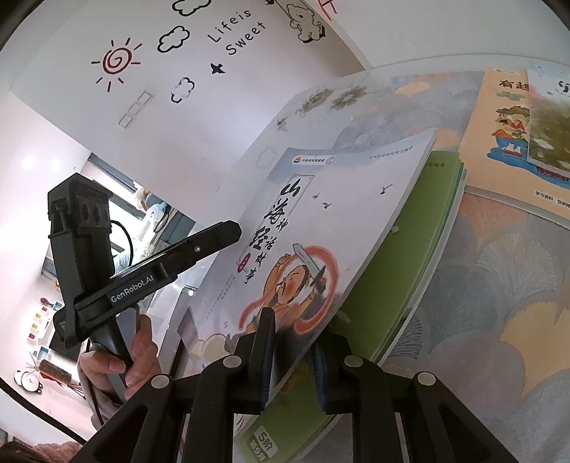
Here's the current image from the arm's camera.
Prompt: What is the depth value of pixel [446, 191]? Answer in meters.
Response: 0.104 m

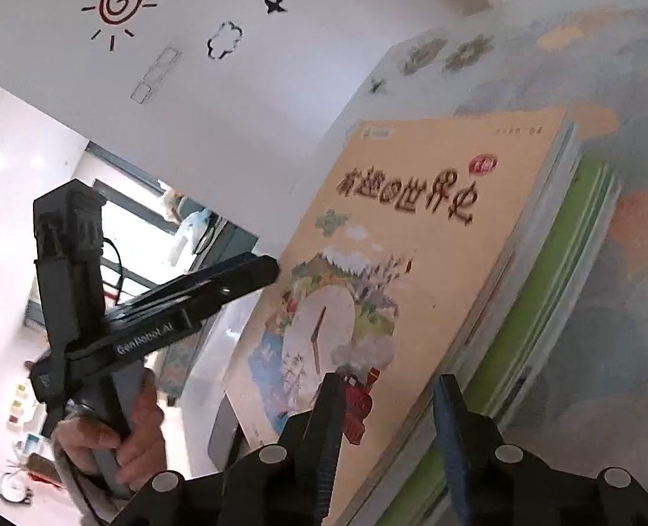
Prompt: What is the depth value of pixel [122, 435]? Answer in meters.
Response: 0.201 m

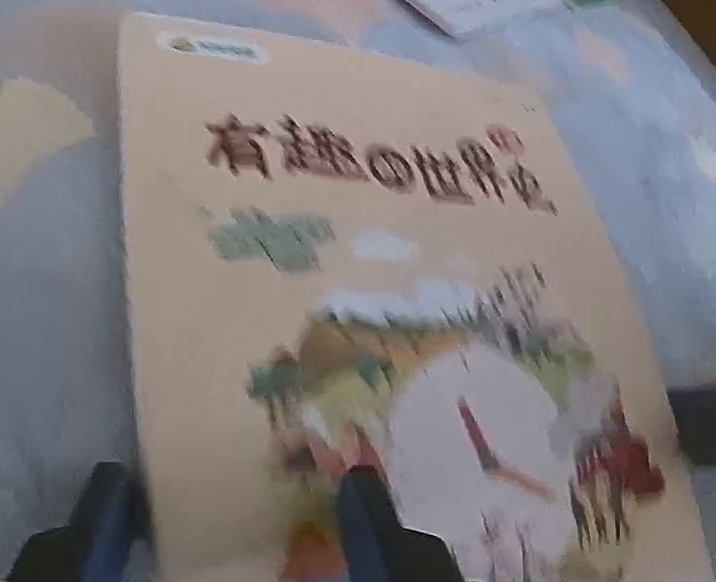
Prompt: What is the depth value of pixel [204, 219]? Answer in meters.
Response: 0.146 m

